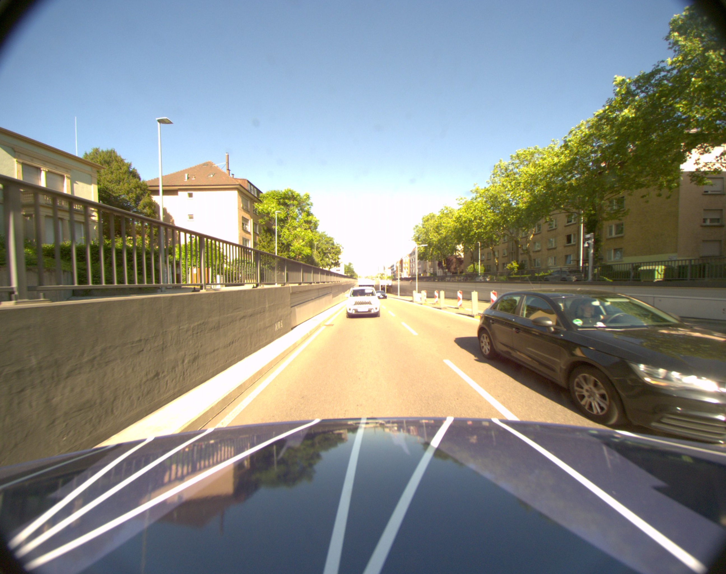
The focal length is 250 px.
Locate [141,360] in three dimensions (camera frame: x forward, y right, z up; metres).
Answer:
(2.87, -2.51, -0.79)

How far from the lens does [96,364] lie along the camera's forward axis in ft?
7.78

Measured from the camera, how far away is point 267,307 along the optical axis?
6.57m

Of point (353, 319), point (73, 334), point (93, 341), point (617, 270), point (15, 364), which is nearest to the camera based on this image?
point (15, 364)

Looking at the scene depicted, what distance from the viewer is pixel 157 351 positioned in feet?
10.1

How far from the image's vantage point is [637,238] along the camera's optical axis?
85.5 feet

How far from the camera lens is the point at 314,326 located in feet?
34.2

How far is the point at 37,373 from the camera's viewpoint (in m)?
1.95

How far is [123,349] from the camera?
265 centimetres

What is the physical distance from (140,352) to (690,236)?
37699mm

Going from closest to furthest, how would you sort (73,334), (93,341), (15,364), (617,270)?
(15,364) < (73,334) < (93,341) < (617,270)

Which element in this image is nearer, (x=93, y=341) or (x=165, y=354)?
(x=93, y=341)

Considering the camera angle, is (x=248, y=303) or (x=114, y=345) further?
(x=248, y=303)

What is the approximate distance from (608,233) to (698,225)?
269 inches

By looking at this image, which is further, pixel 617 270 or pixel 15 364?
pixel 617 270

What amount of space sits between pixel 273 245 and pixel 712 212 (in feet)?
151

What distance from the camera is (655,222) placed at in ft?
80.2

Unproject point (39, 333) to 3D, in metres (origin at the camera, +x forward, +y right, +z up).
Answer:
(1.95, -2.48, -0.33)

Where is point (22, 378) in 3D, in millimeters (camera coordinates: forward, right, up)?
(1846, -2478, -642)

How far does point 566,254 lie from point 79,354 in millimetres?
45419

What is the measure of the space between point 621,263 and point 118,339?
3970cm

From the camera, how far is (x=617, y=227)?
93.3 feet

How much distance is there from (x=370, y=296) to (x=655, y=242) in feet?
96.5
